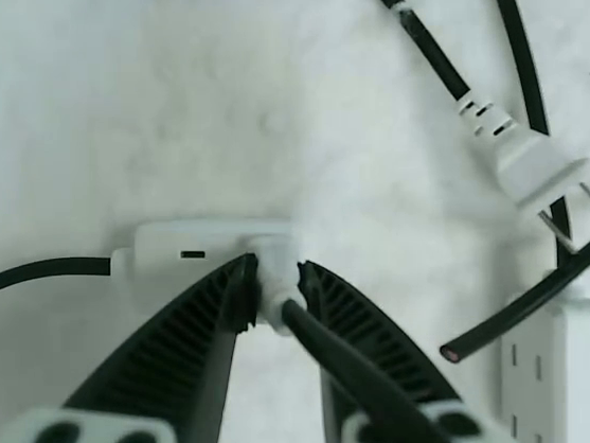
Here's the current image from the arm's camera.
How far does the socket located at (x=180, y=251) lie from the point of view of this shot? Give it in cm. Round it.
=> 15 centimeters
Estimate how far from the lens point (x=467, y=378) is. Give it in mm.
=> 159 millimeters
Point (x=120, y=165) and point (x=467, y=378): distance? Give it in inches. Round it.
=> 5 inches
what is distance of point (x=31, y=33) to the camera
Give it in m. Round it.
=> 0.15 meters
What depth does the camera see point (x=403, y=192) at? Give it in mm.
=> 155 millimeters
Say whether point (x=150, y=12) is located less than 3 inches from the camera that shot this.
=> no
